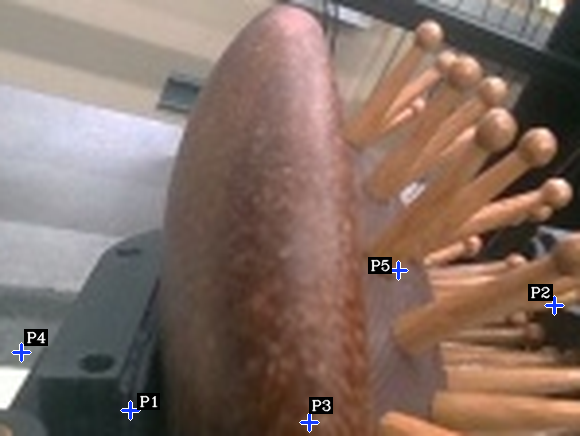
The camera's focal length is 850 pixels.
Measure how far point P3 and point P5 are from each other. Around 0.035 m
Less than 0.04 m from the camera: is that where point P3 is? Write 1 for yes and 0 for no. 0
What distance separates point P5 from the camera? Around 0.098 m
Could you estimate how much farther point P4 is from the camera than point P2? Around 1.199 m
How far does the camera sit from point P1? Around 0.078 m
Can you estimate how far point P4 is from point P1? Around 1.291 m
